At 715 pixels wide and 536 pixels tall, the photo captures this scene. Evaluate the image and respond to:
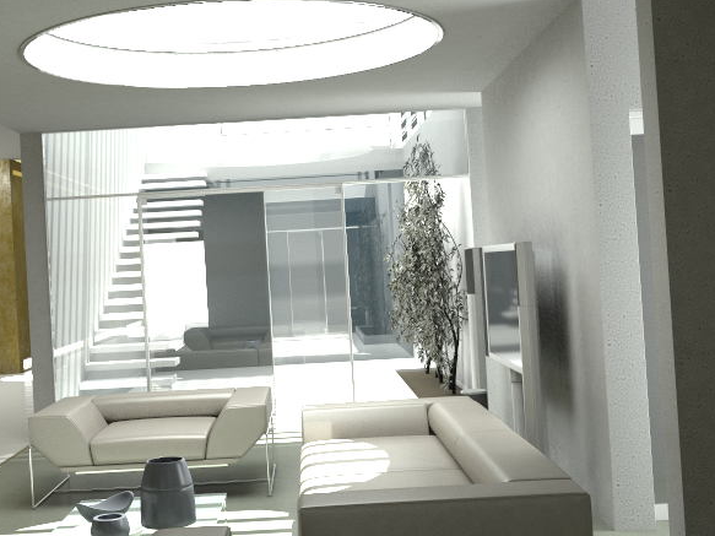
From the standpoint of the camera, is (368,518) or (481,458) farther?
(481,458)

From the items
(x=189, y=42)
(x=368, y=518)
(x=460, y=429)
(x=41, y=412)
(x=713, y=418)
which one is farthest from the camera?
(x=189, y=42)

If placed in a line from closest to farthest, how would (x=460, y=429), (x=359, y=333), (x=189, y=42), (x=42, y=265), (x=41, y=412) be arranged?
(x=460, y=429) < (x=41, y=412) < (x=189, y=42) < (x=42, y=265) < (x=359, y=333)

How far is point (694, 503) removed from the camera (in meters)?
4.50

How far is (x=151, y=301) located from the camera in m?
9.34

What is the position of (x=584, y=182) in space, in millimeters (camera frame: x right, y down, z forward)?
(1170, -446, 5708)

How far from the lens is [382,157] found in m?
9.47

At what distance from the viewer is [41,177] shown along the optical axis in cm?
933

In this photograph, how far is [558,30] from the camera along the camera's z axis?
605 cm

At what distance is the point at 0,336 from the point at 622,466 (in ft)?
41.9

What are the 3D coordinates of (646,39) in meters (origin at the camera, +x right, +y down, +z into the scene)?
(1.20, -0.95, 4.57)

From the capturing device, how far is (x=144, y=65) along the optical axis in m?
7.32

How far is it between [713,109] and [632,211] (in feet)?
3.62

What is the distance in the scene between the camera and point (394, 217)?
51.2ft

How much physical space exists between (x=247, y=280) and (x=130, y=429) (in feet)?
8.95

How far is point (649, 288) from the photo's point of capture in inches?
225

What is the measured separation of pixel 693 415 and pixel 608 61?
6.34ft

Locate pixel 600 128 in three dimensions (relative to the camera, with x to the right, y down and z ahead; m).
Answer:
(1.21, -0.70, 5.54)

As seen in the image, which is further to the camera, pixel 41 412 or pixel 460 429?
pixel 41 412

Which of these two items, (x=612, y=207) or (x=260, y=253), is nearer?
(x=612, y=207)

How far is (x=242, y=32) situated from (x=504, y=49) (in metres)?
1.72

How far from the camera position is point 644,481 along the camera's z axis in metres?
5.55

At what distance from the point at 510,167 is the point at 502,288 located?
107 centimetres
